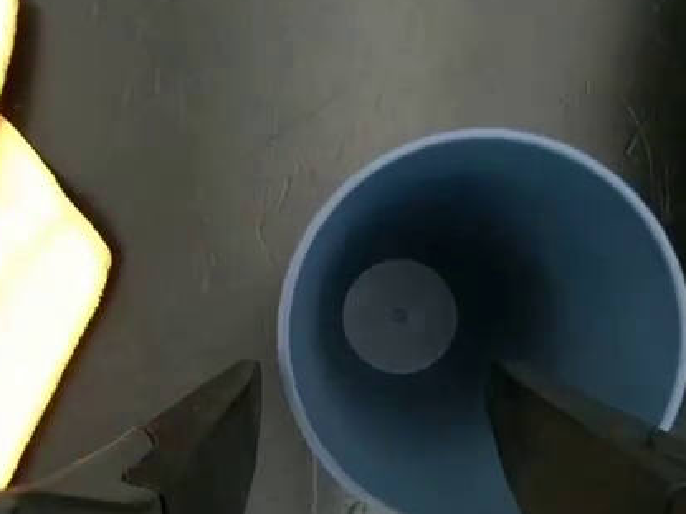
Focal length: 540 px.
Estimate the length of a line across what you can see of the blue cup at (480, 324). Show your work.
Real span ≈ 8.5 cm
Opposite edges: (316, 453), (641, 200)
Span in the image = √((641 - 316)² + (453 - 200)²) = 412 px
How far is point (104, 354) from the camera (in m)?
0.233
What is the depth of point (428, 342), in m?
0.232
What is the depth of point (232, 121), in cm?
23.6
